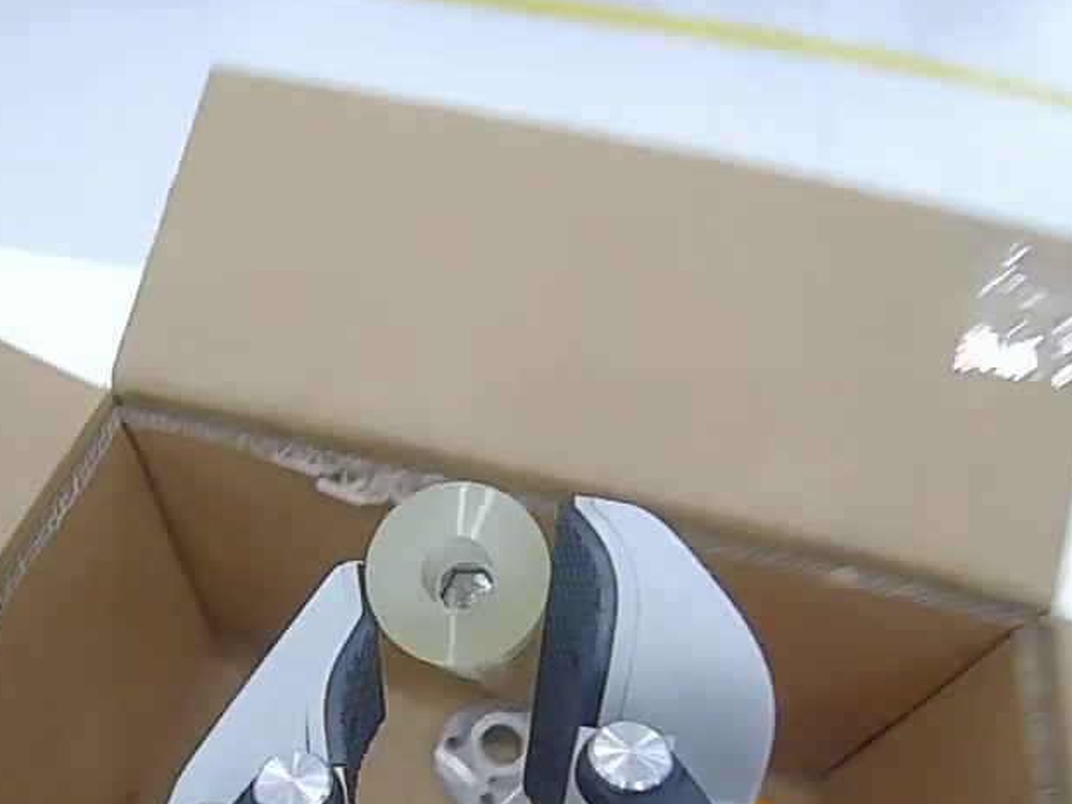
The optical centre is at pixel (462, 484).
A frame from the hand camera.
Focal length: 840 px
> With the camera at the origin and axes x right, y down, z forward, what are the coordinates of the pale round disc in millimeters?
[0, 16, 121]
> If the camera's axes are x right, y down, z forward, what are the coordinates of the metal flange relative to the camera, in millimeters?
[12, 110, 364]
